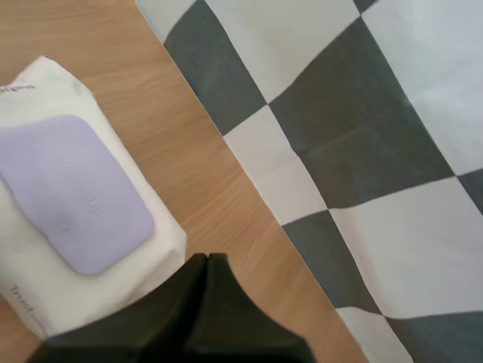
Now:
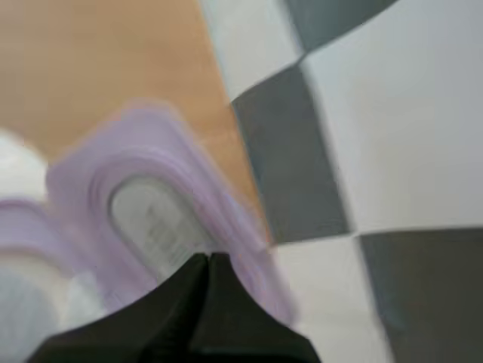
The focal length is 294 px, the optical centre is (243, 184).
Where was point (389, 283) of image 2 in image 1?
[290, 127]
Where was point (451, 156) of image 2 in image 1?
[292, 33]
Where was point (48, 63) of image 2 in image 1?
[36, 38]
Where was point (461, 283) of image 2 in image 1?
[317, 103]
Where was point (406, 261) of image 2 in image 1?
[293, 107]
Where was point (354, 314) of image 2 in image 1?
[280, 158]
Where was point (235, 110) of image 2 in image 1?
[167, 51]
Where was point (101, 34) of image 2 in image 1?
[60, 13]
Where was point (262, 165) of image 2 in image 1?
[197, 84]
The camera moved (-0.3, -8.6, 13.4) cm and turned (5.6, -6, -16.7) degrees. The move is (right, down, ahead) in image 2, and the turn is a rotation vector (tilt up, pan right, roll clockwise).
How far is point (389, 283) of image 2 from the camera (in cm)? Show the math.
In image 1: (290, 127)
Lens distortion: small
Corrected for the turn = (290, 127) rotated by (-5.6, 6, 16.7) degrees = (332, 175)
Disparity in y = 175 − 283 = -108 px
Pixels from centre = 175 − 184 = -9 px
Depth = (focal length × move down − pixels from centre × move ahead) / disparity = (294 × (-8.6) − (-9) × 13.4) / (-108) = (-2528.4 − (-120.6)) / (-108) = -2407.8 / (-108) = 22.3 cm
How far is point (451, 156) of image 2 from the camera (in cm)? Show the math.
In image 1: (292, 33)
Lens distortion: small
Corrected for the turn = (292, 33) rotated by (-5.6, 6, 16.7) degrees = (358, 88)
Disparity in x = 358 − 451 = -93 px
Pixels from centre = 358 − 243 = 115 px
Depth = (focal length × move right − pixels from centre × move ahead) / disparity = (294 × (-0.3) − 115 × 13.4) / (-93) = (-88.2 − 1541) / (-93) = -1629.2 / (-93) = 17.5 cm
